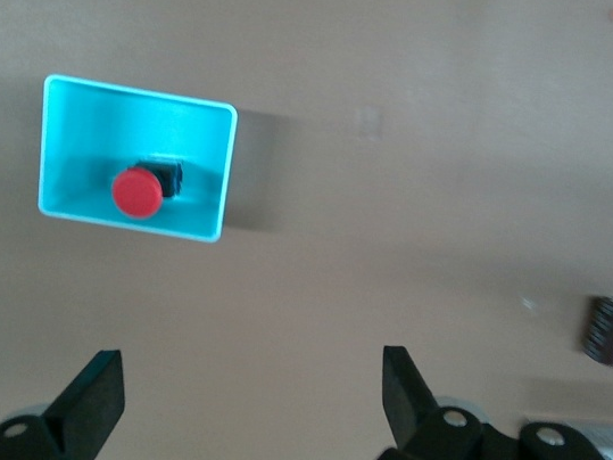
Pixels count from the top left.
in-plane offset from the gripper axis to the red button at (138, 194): 10 centimeters left and 4 centimeters up
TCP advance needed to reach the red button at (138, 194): 18 centimeters
